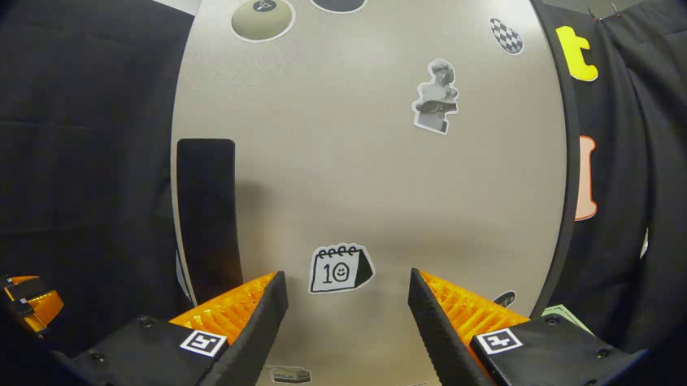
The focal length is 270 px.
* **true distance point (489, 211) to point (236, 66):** 22.1 cm
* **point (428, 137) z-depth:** 16.8 cm
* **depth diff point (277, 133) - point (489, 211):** -4.3 cm
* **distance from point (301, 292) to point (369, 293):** 4.7 cm
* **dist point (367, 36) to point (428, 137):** 9.3 cm
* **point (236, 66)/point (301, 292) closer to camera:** Point (236, 66)
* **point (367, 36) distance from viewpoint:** 15.1 cm
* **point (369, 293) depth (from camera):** 17.1 cm
